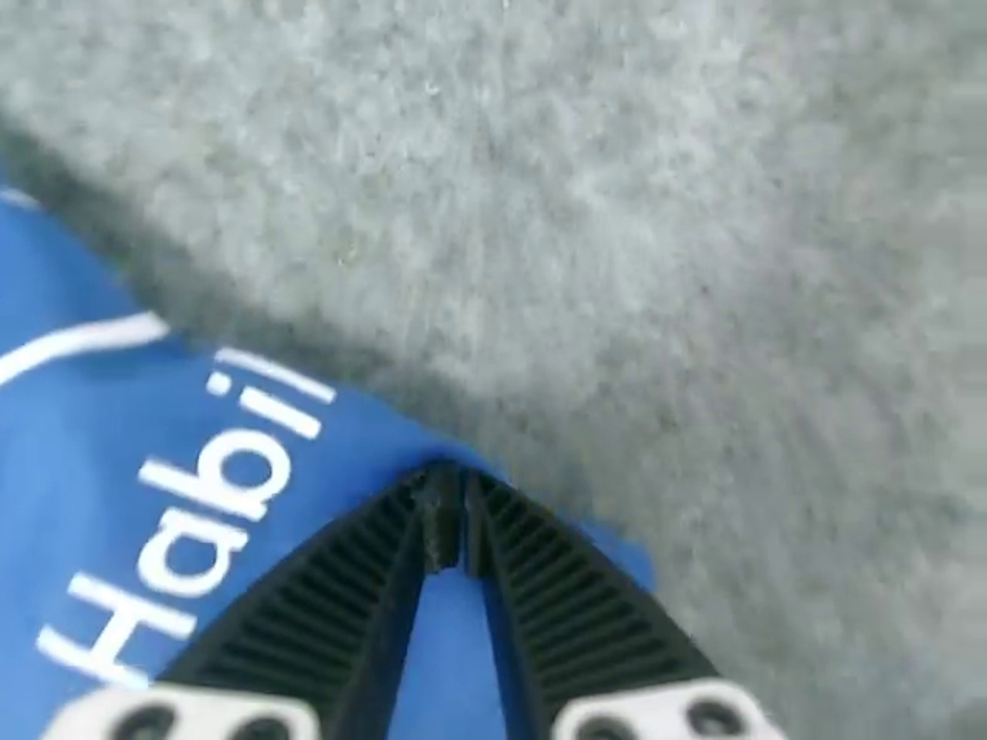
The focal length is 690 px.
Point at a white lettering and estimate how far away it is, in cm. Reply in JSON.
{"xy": [185, 523], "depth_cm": 11.8}
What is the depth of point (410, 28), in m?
0.11
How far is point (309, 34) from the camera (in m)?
0.11
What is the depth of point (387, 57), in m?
0.12
